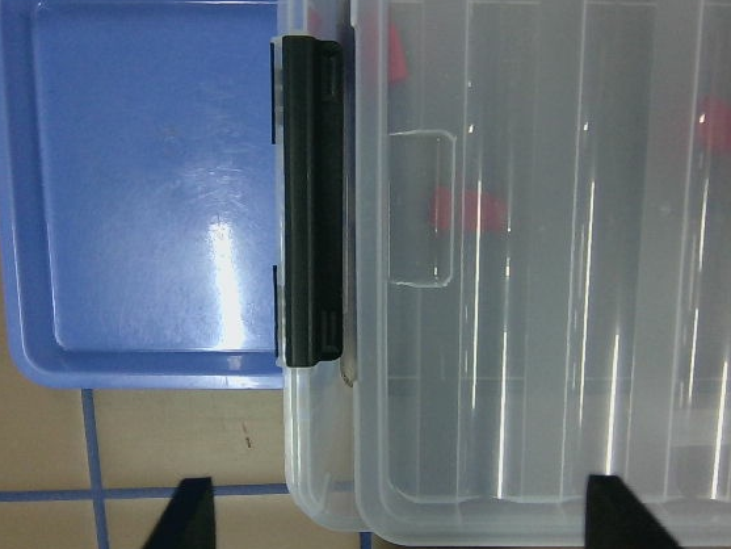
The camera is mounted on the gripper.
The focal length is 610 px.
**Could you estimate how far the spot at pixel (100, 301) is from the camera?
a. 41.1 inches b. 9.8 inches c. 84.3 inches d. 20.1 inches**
d

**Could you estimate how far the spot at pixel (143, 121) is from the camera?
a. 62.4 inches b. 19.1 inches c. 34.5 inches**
b

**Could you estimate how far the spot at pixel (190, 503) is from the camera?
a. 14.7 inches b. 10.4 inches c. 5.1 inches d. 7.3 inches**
c

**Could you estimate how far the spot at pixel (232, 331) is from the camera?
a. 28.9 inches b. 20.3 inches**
b

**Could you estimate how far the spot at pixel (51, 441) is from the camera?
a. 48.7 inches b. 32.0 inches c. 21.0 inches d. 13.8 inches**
c

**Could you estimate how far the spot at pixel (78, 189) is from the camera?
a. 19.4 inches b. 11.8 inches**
a

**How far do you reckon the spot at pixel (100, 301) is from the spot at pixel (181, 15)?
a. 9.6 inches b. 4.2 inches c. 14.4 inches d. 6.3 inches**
a

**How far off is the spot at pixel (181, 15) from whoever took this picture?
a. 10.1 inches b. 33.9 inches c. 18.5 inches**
c

